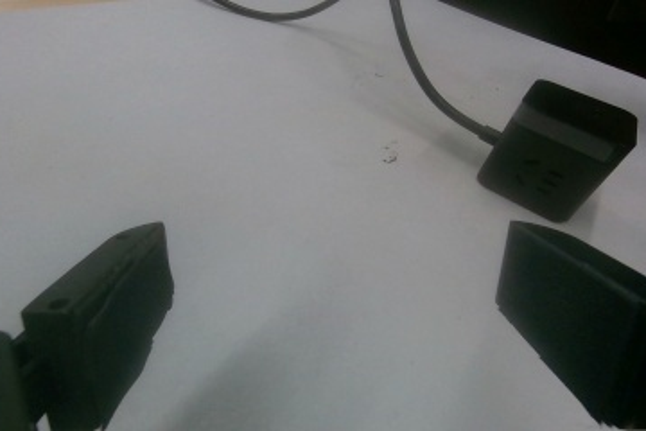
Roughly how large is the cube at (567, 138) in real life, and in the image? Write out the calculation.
Real size ~ 7.6 cm
Endpoints: (529, 209), (590, 97)
Size in the image = sqrt((590 - 529)**2 + (209 - 97)**2) = 128 px
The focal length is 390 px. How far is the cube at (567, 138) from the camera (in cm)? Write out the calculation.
Depth = focal length * real size / size in the image = 390 * 7.6 / 128 = 23.2 cm
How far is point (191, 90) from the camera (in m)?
0.276
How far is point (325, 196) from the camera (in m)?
0.221
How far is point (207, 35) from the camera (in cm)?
35.0
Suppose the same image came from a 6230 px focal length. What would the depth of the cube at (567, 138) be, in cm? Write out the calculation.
Depth = focal length * real size / size in the image = 6230 * 7.6 / 128 = 369.9 cm
